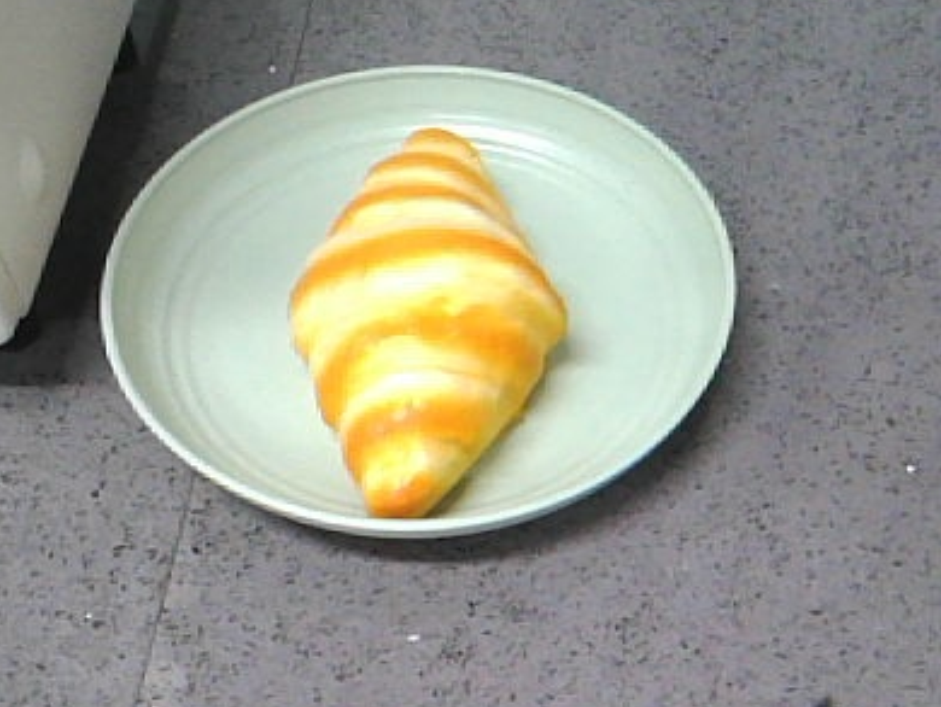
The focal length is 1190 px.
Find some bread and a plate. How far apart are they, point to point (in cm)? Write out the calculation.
Bread: at (425, 307), depth ≈ 33.4 cm
Plate: at (215, 240), depth ≈ 40.1 cm
Gap across the image ≈ 8.3 cm
Depth gap = 40.1 - 33.4 = 6.7 cm
Distance = sqrt(gap across the image^2 + depth gap^2) = sqrt(8.3^2 + 6.7^2) = 10.7 cm
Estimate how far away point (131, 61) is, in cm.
46.9
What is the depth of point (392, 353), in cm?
33.2
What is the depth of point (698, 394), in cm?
34.5
